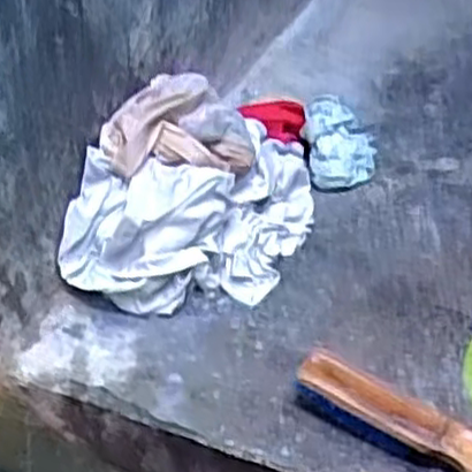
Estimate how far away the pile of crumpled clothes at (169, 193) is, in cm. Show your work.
Endpoints: (67, 206), (314, 206)
Actual size ≈ 24.2 cm
Size in pixels = 314 - 67 = 247 px
Focal length ≈ 830 px
Distance = focal length × actual size / size in pixels = 830 × 24.2 / 247 = 81.3 cm
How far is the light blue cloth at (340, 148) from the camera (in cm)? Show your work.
Endpoints: (332, 94), (332, 191)
Actual size ≈ 10.9 cm
Size in pixels = 191 - 94 = 97 px
Distance = focal length × actual size / size in pixels = 830 × 10.9 / 97 = 93.3 cm
